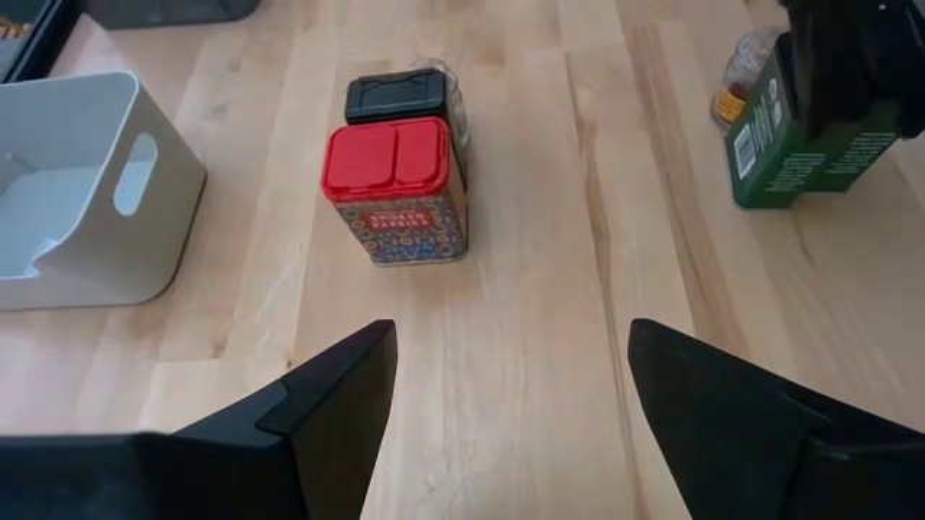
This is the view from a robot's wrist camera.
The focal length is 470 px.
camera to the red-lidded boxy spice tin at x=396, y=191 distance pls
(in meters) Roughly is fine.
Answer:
Close to 0.23 m.
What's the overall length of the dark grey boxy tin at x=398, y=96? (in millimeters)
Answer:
Roughly 57 mm.
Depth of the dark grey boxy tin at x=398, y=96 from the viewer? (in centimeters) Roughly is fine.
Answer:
Looks like 25 cm.
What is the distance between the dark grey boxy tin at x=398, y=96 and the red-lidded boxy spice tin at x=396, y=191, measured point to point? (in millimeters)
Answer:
It comes to 60 mm.
